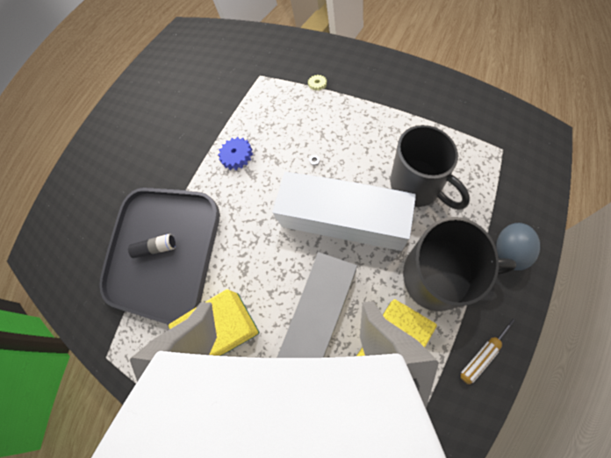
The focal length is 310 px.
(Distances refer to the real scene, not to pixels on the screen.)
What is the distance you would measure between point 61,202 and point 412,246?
61.6 cm

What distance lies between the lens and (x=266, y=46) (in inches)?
20.43

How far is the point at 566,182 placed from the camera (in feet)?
1.18

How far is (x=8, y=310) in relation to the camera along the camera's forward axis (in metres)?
1.12

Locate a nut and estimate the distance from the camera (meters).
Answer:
[314,158], 0.418 meters

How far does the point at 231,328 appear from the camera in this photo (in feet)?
1.07

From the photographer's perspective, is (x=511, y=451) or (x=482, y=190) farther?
(x=511, y=451)

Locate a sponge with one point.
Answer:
(228, 322)

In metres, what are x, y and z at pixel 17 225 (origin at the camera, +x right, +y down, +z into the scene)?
(-1.930, -0.024, 1.472)

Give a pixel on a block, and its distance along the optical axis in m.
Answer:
[345, 210], 0.337 m

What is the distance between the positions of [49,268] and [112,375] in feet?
0.80

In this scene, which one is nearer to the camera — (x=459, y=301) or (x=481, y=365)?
(x=481, y=365)

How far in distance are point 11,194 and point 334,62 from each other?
8.133 feet

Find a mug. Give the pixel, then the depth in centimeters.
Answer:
(453, 265), 34.6 centimeters

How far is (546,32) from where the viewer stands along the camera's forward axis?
1.41 metres

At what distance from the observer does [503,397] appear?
28.8 centimetres

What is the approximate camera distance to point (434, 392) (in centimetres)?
30.6

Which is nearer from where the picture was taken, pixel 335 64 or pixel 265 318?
pixel 265 318

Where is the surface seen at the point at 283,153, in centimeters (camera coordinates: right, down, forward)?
(-3.0, -10.5, 43.0)

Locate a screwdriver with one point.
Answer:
[483,358]

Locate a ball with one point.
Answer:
[519, 245]

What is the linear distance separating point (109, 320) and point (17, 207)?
81.96 inches

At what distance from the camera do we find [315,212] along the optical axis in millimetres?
340
